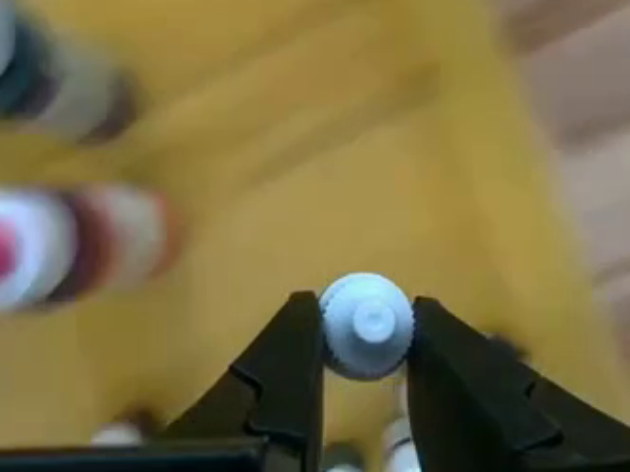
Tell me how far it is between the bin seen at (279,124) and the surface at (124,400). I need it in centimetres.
Roughly 12.3 centimetres.

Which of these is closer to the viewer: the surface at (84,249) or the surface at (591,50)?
The surface at (84,249).

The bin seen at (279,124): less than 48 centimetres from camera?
Yes.

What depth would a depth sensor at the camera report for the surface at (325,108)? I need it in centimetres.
Roughly 23.0 centimetres.

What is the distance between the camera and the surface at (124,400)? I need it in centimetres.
Roughly 24.1 centimetres.

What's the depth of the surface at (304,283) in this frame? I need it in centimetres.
Roughly 23.4 centimetres.

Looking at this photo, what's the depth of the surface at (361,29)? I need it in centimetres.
Roughly 22.8 centimetres.

